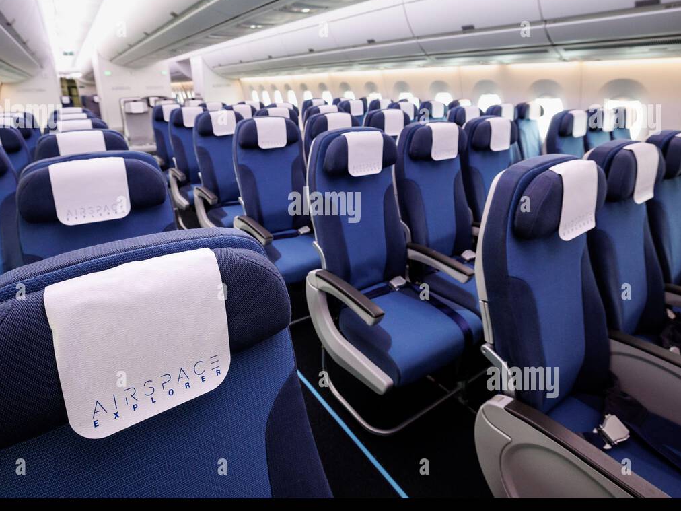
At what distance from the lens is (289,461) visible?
914mm

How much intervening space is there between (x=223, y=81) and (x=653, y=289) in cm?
1820

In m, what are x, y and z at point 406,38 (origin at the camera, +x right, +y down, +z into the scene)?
(1.13, -3.74, 6.75)

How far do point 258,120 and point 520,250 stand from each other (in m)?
2.36

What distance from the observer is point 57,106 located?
42.8 feet

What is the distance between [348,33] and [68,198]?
291 inches

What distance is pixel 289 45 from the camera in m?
9.60

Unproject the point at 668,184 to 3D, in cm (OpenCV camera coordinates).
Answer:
(184, -40, 231)

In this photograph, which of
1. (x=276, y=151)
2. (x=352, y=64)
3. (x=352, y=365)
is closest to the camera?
(x=352, y=365)

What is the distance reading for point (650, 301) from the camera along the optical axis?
200 centimetres

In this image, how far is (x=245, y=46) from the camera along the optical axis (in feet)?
37.3

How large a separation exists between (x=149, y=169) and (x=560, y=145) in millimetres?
5114

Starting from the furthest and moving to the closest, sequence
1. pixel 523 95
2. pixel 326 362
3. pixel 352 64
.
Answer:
pixel 352 64, pixel 523 95, pixel 326 362

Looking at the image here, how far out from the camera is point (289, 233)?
3343 mm

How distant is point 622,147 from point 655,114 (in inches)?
221

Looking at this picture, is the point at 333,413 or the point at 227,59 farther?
the point at 227,59

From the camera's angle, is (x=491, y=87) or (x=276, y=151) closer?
(x=276, y=151)

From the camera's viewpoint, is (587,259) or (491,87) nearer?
(587,259)

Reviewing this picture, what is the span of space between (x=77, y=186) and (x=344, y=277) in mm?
1384

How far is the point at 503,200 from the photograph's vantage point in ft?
4.52

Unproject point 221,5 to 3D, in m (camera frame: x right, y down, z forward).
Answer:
(-1.58, -3.31, 5.06)

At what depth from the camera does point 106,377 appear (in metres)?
0.63

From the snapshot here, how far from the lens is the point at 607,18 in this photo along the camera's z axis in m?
4.30
